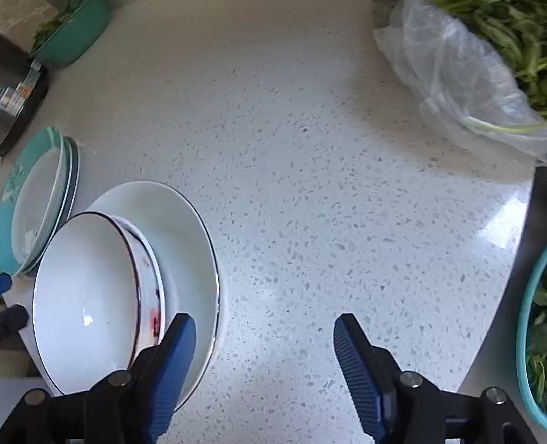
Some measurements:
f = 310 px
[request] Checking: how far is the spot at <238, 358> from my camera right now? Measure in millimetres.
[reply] 184 mm
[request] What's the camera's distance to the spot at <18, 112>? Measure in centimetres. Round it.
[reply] 42 cm
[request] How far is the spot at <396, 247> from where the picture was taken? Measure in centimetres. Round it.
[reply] 17 cm
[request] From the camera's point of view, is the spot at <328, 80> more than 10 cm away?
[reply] yep
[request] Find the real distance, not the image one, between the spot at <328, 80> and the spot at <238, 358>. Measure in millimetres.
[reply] 215 mm
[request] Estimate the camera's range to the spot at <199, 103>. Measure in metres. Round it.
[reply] 0.27 m
